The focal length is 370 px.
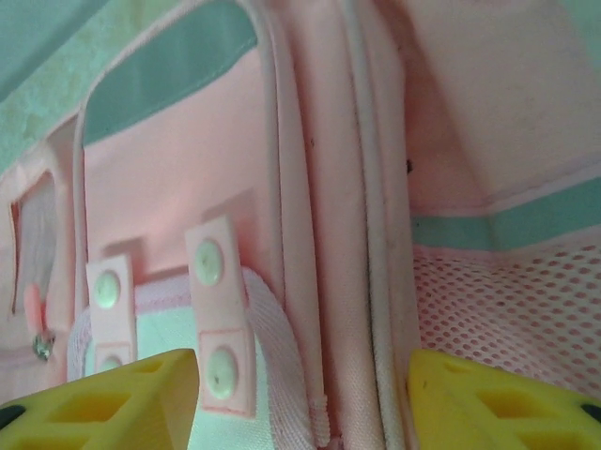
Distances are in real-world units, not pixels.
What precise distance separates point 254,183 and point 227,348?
48 millimetres

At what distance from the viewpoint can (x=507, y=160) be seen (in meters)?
0.138

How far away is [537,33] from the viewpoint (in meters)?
0.135

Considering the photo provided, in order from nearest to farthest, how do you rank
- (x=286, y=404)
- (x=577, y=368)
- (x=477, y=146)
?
1. (x=286, y=404)
2. (x=577, y=368)
3. (x=477, y=146)

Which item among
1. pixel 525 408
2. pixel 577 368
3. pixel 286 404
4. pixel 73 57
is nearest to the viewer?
pixel 525 408

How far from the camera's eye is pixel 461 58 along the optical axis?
0.148 metres

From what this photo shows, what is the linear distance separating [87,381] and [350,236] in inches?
2.66

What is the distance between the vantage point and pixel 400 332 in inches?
3.85

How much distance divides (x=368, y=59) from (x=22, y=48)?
17.06 inches

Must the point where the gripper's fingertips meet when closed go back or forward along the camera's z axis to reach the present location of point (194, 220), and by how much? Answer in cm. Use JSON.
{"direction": "forward", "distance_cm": 2.9}

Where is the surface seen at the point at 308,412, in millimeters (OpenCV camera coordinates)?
(2, 47, 93)

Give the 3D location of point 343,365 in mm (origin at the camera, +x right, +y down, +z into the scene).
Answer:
(11, 35, 96)

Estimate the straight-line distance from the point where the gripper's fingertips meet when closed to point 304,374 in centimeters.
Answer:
0.3

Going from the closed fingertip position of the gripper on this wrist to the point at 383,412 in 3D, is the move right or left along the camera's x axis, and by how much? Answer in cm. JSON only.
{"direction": "right", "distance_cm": 2.0}

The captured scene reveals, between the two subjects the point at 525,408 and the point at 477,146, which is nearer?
the point at 525,408

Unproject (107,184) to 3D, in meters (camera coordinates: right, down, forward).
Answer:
(-0.082, -0.019, 0.155)

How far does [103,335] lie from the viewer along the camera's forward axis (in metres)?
0.139

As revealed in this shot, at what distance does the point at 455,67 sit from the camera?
14.8cm

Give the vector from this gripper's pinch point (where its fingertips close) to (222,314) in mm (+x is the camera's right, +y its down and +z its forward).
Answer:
(-23, -11, 12)

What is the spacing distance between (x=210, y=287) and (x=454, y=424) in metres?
0.071

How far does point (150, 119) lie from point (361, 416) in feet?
0.415

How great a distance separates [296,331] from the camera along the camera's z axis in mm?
97

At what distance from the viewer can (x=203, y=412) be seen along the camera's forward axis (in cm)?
10.9

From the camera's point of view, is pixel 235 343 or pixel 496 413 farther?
pixel 235 343

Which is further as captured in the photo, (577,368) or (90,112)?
(90,112)

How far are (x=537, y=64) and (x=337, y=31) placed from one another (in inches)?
3.25

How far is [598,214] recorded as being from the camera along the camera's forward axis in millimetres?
121
